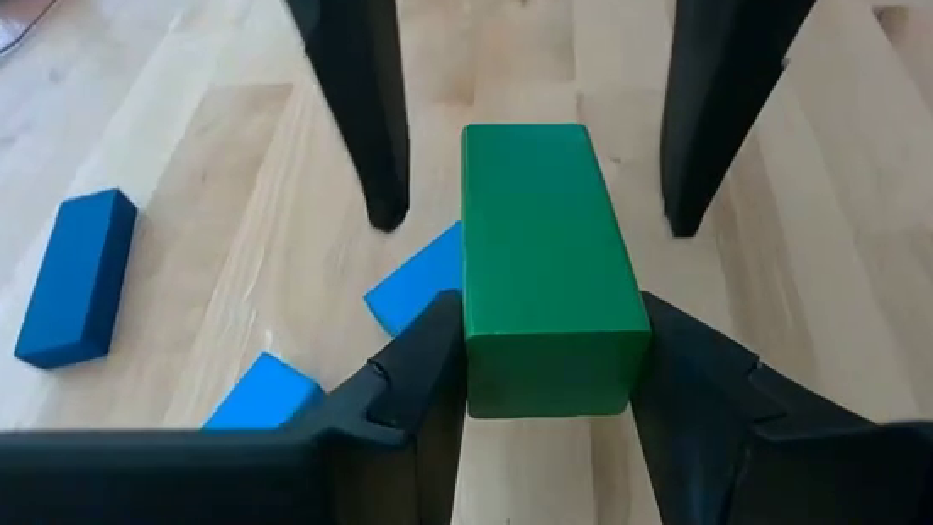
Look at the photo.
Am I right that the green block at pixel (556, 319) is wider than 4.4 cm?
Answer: Nope.
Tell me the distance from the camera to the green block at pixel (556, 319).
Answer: Close to 8.6 cm.
